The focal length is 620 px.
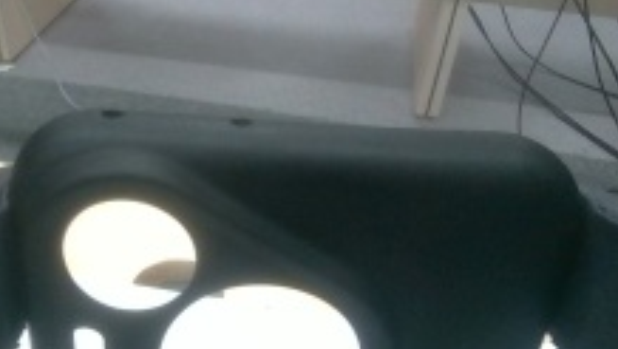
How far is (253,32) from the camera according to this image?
6.384ft

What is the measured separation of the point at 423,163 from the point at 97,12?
2.06 m

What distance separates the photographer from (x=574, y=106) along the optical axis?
5.778 feet

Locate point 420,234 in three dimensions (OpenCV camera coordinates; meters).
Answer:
(0.015, 0.008, 0.085)

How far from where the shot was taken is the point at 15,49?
165.9cm

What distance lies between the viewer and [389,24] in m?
2.10

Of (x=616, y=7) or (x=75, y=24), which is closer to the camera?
(x=616, y=7)

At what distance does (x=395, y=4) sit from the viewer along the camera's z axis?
2225mm

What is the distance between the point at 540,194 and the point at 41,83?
170.0 centimetres

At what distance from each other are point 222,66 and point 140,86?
0.25 metres

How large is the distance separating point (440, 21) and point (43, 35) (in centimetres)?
116.2

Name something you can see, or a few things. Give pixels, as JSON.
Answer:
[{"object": "black phone case", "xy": [290, 293]}]

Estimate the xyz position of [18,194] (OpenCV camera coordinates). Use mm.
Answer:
(-39, 3, 79)

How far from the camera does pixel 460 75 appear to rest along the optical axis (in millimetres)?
1837

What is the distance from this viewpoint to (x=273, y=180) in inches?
3.16

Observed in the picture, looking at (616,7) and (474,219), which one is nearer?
(474,219)

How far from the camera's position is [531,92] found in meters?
1.79

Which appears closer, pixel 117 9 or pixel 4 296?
pixel 4 296
